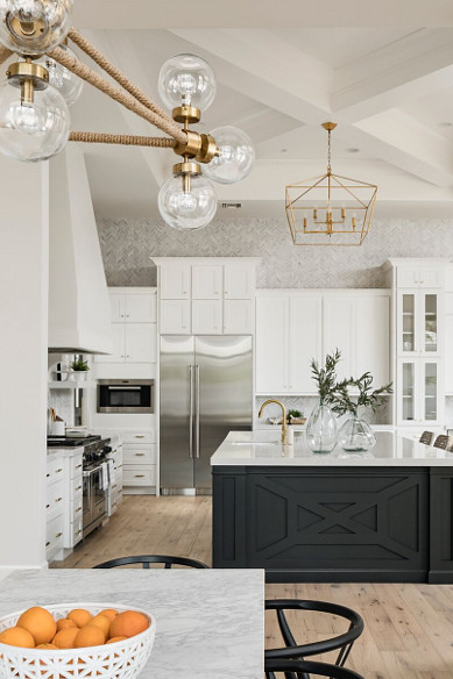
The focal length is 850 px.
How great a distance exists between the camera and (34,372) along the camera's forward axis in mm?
5343

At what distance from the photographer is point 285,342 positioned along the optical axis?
30.9 feet

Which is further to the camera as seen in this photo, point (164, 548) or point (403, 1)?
point (164, 548)

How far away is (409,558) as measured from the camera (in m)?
5.25

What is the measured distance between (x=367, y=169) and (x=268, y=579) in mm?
4805

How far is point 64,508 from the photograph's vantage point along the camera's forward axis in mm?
6066

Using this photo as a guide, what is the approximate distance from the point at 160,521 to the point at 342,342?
9.99 feet

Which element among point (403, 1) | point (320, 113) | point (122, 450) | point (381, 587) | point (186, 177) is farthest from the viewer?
point (122, 450)

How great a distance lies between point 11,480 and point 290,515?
1.74 meters

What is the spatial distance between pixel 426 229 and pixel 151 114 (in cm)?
799

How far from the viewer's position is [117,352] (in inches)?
363

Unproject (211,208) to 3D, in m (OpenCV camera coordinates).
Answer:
(-0.04, -0.36, 2.33)

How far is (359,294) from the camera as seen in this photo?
9411 millimetres

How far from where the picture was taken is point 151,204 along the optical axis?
8878 millimetres

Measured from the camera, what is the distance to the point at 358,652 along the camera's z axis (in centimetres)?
398

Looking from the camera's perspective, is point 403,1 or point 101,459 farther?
point 101,459

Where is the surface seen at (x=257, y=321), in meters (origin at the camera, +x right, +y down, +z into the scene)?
(0.35, -0.20, 9.39)

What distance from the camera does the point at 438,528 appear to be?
205 inches

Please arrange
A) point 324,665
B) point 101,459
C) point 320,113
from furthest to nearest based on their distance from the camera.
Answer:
1. point 101,459
2. point 320,113
3. point 324,665

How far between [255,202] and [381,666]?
19.1 feet

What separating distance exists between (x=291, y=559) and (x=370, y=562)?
0.49 m

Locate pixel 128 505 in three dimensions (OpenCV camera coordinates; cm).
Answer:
(-98, 167, 862)

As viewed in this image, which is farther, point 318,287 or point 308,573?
point 318,287
